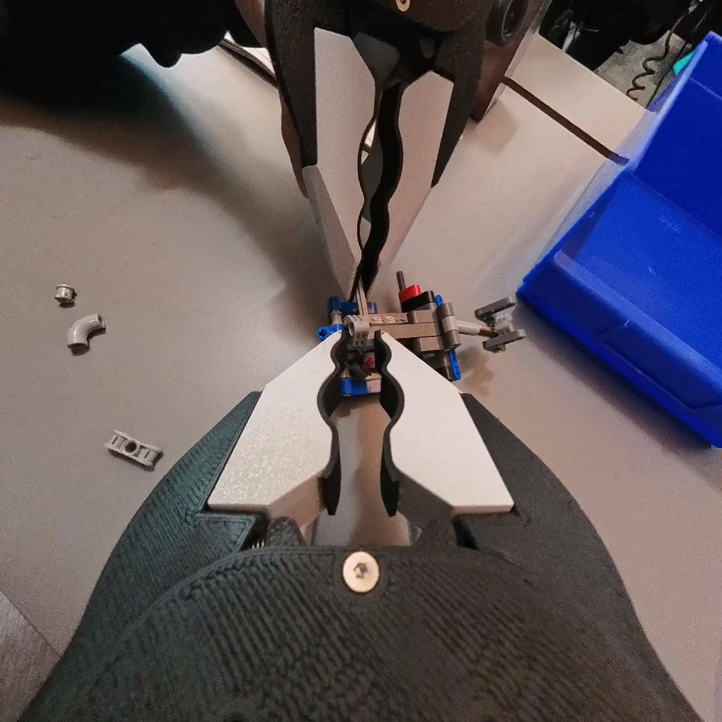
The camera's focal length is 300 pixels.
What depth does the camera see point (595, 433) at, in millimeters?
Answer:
210 millimeters from the camera.
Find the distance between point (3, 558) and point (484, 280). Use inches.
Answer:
Around 12.1 inches.
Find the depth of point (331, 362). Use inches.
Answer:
4.3 inches from the camera.
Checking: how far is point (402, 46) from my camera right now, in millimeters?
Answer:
That's 127 millimeters.
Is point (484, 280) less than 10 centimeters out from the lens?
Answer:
no
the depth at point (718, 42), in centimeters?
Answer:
Looks like 25.7 centimeters.
